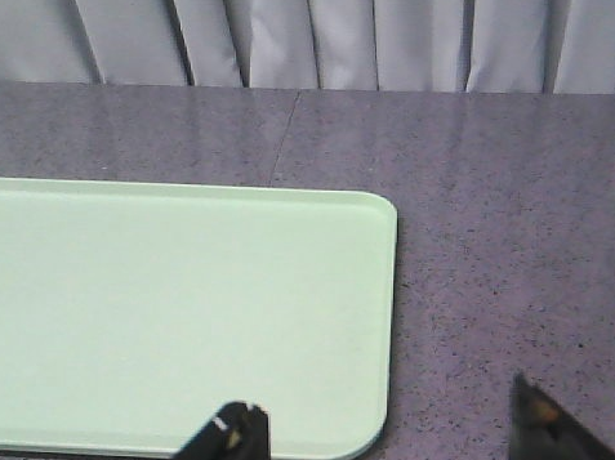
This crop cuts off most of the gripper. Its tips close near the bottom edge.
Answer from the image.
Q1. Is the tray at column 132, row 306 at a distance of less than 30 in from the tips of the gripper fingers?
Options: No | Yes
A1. Yes

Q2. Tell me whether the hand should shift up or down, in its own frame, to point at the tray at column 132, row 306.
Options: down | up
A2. down

